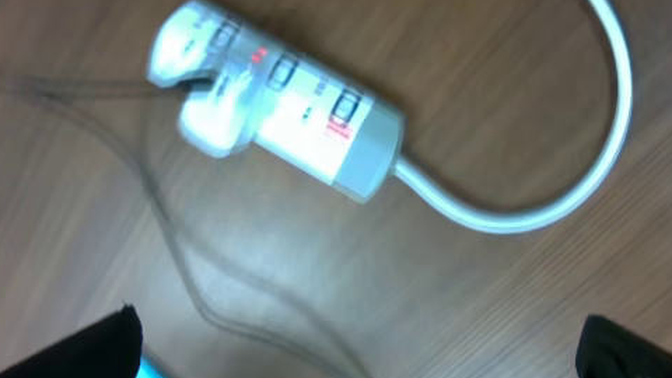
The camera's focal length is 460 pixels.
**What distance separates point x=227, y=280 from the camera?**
43.4 centimeters

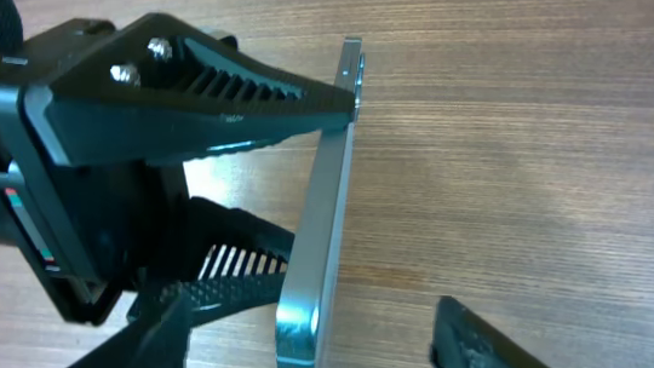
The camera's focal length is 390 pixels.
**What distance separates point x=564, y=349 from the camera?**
30.0 centimeters

